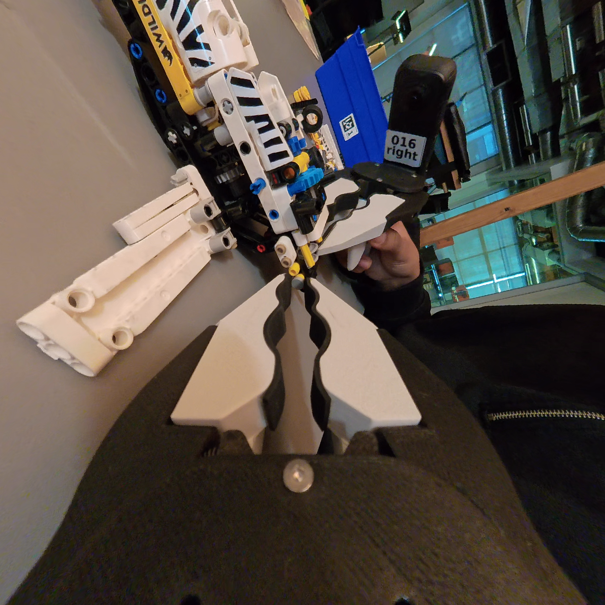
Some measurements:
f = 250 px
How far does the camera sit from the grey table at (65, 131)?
3.6in
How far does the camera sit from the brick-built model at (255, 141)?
4.5in
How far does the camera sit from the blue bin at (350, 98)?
20.0in
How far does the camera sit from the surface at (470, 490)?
2.0in
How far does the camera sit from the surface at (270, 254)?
7.6in
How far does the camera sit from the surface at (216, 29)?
4.0in
